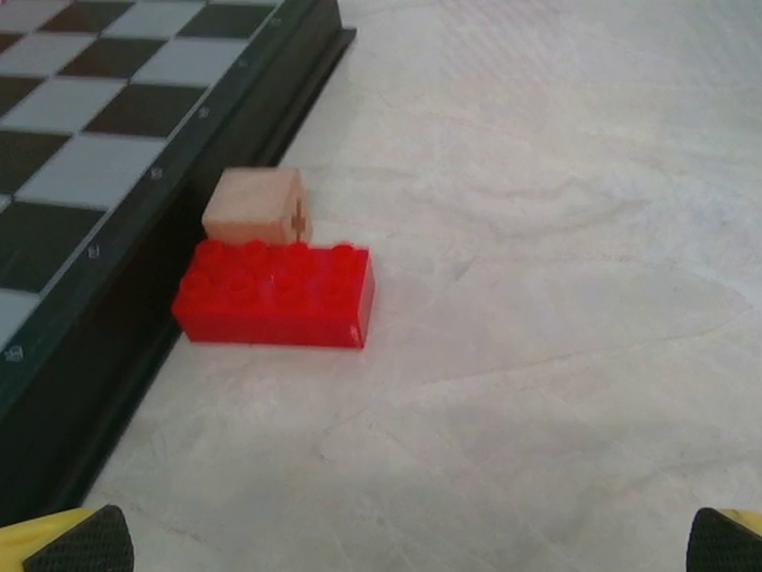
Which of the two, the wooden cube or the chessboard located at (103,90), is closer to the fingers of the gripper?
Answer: It would be the wooden cube.
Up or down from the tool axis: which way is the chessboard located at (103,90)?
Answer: It's up.
